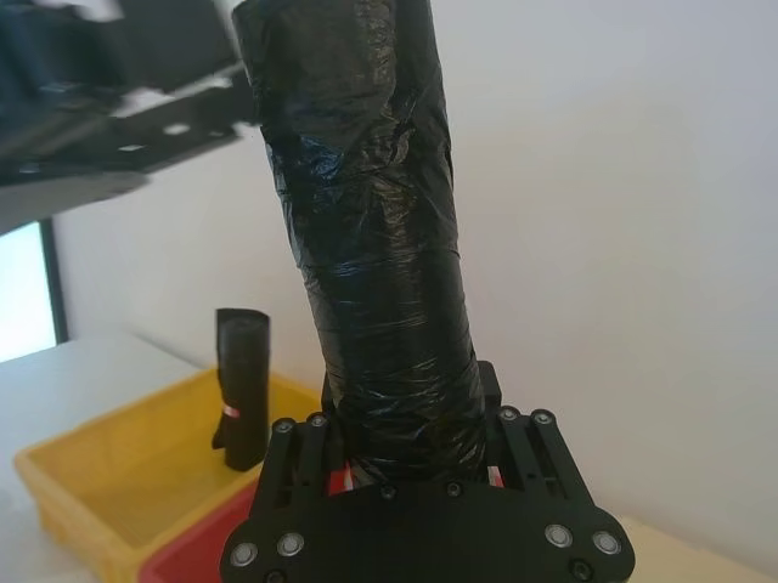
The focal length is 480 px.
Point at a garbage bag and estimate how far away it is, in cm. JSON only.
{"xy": [344, 72], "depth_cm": 11.0}
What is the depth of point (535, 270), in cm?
40.0
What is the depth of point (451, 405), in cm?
13.9
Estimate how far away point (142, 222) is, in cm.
69.3
